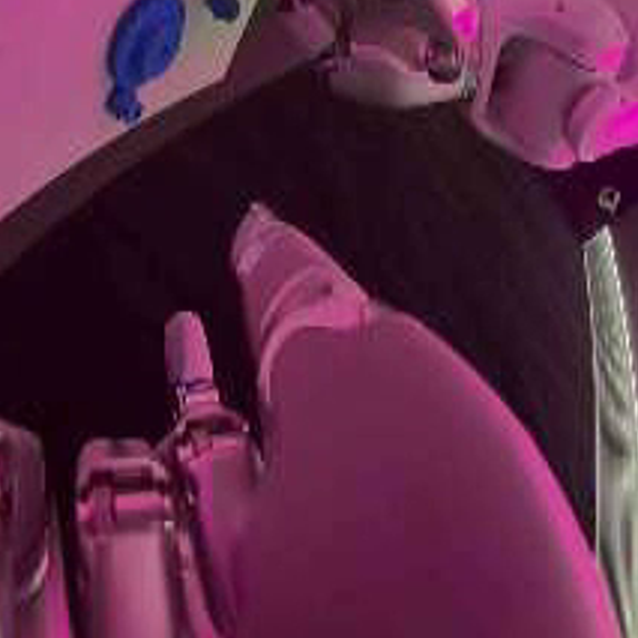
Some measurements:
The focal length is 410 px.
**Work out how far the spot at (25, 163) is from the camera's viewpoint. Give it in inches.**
8.1 in.

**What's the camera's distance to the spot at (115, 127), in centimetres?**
27.7 cm.

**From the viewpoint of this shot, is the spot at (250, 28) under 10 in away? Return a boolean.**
False

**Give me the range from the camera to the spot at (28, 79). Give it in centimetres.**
16.7 cm.

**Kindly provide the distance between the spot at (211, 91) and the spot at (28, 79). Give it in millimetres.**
263 mm.

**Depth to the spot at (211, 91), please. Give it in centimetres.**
41.0 cm.

